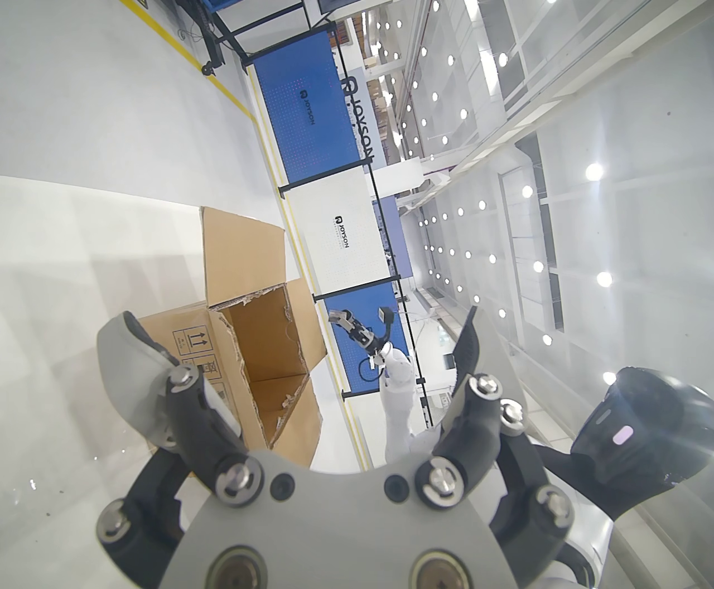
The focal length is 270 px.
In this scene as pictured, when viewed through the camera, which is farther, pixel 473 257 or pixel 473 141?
pixel 473 257

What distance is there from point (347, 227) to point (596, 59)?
3594 millimetres

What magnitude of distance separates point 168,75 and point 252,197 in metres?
1.001

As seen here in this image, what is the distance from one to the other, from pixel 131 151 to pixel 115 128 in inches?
4.28

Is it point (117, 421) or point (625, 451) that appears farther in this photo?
point (625, 451)

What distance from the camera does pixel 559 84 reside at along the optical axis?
330.5 cm

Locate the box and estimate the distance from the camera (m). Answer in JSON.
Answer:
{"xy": [262, 335], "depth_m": 0.638}

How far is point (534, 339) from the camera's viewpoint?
17.724 feet

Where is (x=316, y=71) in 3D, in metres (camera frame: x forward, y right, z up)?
(2.773, -0.270, 2.456)

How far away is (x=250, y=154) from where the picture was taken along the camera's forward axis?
2576mm

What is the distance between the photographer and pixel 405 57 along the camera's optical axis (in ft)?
20.312

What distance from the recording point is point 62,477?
0.242 meters

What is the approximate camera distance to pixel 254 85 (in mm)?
2911

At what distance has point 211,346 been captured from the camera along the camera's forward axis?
12.62 inches

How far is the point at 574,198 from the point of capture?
395.6 centimetres

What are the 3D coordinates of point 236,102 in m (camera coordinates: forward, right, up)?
(2.514, -1.021, 1.916)

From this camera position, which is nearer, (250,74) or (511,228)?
(250,74)

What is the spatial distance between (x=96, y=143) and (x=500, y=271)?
269.34 inches
